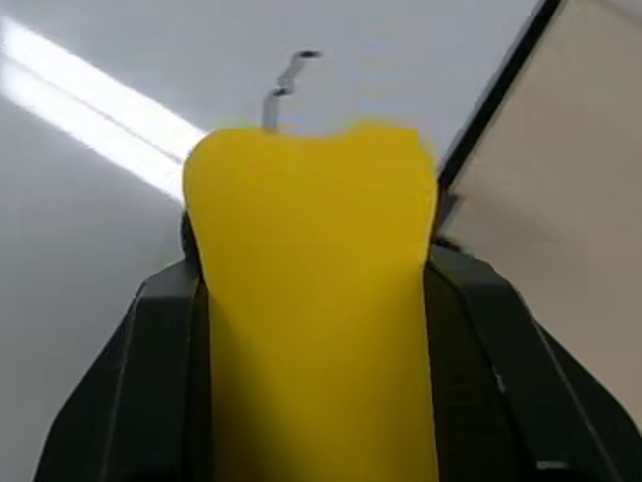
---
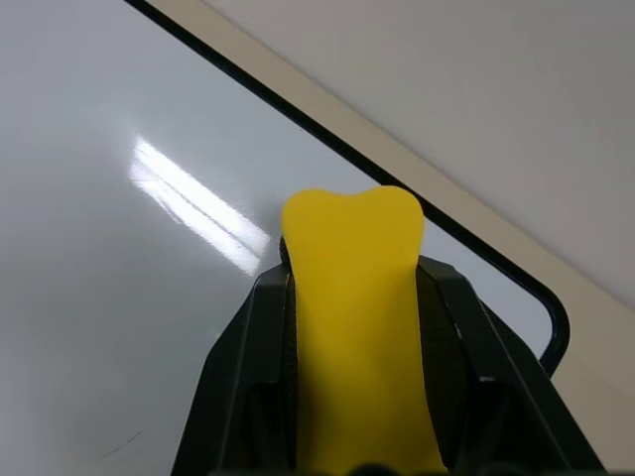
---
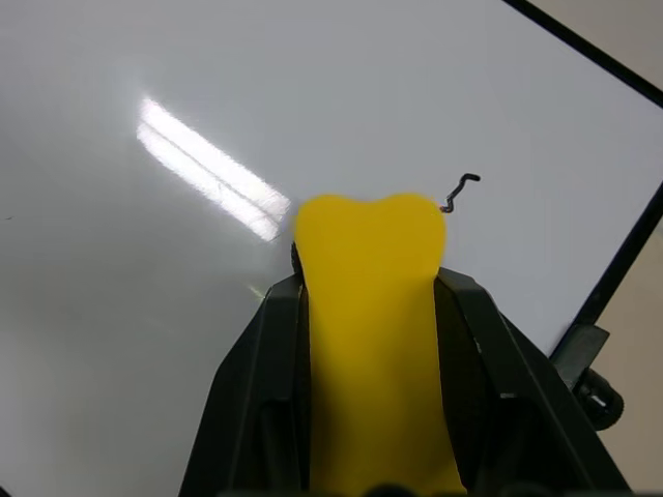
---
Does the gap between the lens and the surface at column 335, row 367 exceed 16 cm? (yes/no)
No.

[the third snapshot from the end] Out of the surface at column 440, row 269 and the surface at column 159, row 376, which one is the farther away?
The surface at column 440, row 269, it's more distant.

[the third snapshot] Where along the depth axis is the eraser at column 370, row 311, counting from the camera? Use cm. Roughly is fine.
9 cm, roughly.

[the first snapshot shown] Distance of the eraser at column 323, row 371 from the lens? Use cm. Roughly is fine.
Around 9 cm.

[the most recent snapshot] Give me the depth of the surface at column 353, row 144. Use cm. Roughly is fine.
Roughly 12 cm from the viewpoint.

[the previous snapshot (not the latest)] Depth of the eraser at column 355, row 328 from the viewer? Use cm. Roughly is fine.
Roughly 9 cm.

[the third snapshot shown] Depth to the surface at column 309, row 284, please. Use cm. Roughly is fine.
That's 9 cm.

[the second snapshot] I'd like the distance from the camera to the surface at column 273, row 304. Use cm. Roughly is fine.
Estimated at 7 cm.

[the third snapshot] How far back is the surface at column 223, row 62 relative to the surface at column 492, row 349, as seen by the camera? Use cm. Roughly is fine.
My estimate is 5 cm.

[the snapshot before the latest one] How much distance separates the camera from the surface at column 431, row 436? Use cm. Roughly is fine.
Looks like 8 cm.

